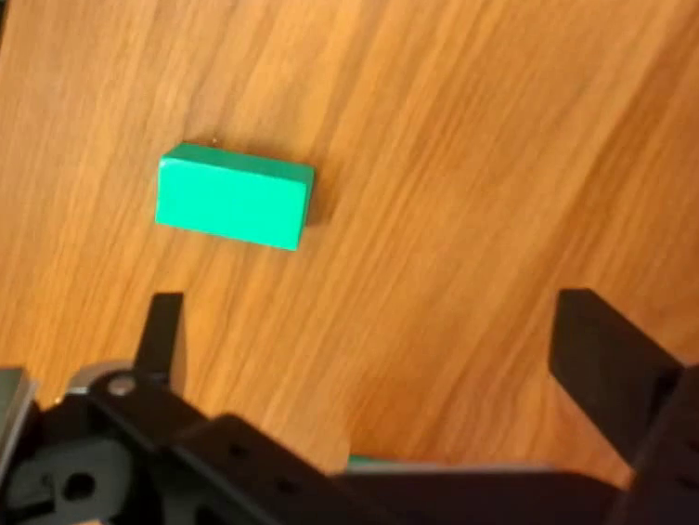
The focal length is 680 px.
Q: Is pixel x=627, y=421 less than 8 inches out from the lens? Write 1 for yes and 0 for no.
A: 1
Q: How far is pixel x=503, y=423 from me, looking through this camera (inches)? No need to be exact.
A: 13 inches.
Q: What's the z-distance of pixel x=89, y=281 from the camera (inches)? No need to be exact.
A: 12 inches.
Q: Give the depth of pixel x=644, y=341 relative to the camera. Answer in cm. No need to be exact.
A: 14 centimeters.
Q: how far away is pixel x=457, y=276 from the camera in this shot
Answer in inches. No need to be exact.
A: 12 inches.
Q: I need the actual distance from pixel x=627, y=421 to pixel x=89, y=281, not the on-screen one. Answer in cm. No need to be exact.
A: 25 centimeters.
